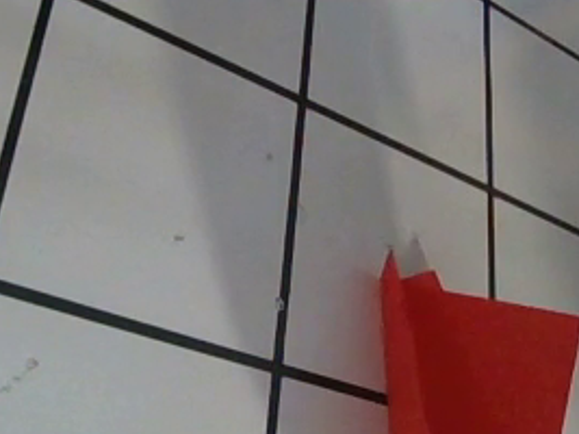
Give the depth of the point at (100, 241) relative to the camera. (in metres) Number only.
0.249
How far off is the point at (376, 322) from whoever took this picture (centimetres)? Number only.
30.5
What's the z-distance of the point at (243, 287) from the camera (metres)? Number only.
0.275
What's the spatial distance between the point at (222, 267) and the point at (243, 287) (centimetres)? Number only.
1.0
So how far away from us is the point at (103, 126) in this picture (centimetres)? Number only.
26.1
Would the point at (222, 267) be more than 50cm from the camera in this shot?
no
